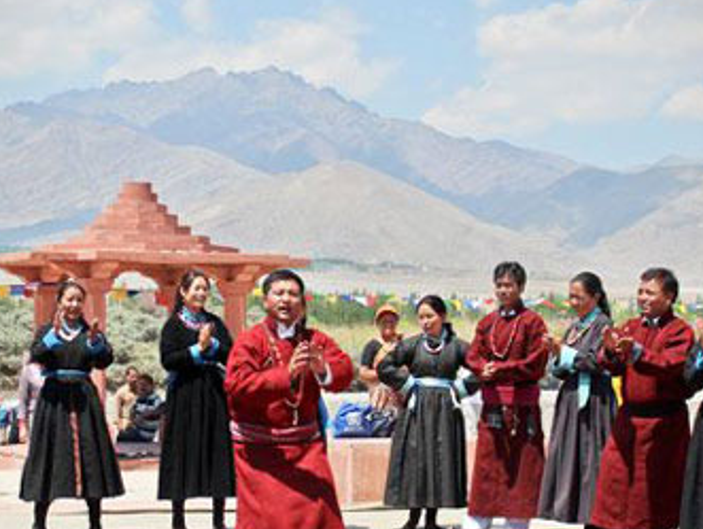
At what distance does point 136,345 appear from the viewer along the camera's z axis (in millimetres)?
32204

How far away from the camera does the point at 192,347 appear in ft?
34.2

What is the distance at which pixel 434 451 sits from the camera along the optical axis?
10.9 m

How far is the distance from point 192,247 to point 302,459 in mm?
13445

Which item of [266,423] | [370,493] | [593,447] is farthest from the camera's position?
[370,493]

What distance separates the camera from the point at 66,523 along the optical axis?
11.7 meters

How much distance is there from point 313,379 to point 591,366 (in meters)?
2.32

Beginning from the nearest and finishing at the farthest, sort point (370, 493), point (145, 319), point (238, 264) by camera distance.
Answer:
1. point (370, 493)
2. point (238, 264)
3. point (145, 319)

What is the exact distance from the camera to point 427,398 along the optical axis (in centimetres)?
1100

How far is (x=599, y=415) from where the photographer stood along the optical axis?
10067 mm

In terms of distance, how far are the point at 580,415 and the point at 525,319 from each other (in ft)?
2.34

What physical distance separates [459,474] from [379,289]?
62528mm

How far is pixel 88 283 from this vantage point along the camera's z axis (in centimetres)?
1992

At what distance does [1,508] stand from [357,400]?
4.65 metres

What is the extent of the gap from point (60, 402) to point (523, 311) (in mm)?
2983

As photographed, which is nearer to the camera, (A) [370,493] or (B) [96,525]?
(B) [96,525]

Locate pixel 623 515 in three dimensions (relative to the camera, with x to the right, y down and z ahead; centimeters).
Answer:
(150, 138, 902)

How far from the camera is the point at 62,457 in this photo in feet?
33.7

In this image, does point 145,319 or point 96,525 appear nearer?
point 96,525

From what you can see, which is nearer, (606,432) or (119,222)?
(606,432)

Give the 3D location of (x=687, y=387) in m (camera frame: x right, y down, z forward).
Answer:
(1.82, 0.67, 8.89)

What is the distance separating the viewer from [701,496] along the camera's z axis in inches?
338

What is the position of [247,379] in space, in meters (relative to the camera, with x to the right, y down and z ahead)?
(-0.51, 0.56, 8.06)
